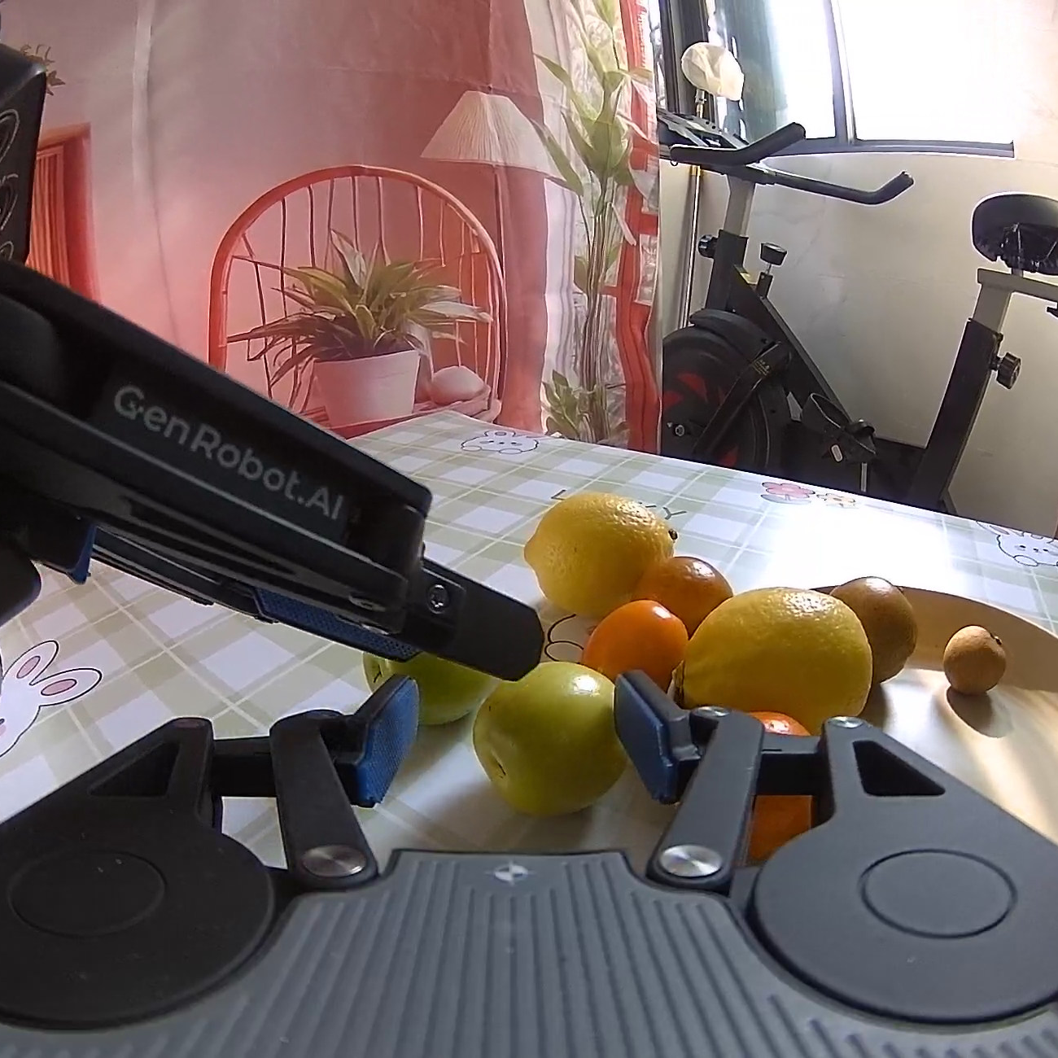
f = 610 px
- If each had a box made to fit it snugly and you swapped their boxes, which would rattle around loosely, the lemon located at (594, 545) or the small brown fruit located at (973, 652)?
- the small brown fruit
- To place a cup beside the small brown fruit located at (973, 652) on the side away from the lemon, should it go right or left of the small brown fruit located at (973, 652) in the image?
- right
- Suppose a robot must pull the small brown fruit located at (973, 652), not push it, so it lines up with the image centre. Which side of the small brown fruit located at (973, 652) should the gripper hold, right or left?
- left
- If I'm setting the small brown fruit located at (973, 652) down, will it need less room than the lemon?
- yes
